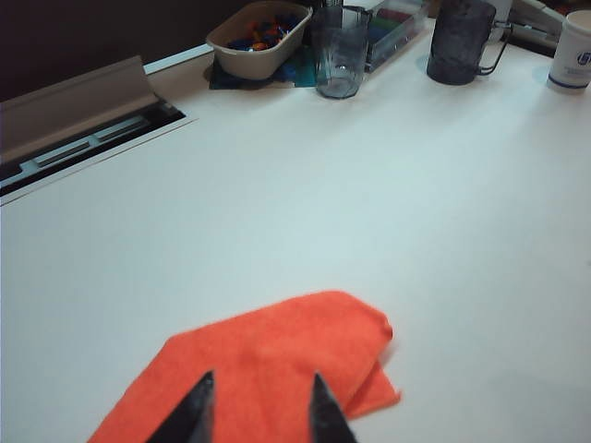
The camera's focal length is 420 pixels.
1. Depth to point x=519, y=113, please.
About 57.0 cm
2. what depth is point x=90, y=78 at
About 53.8 cm
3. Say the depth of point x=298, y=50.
About 65.8 cm
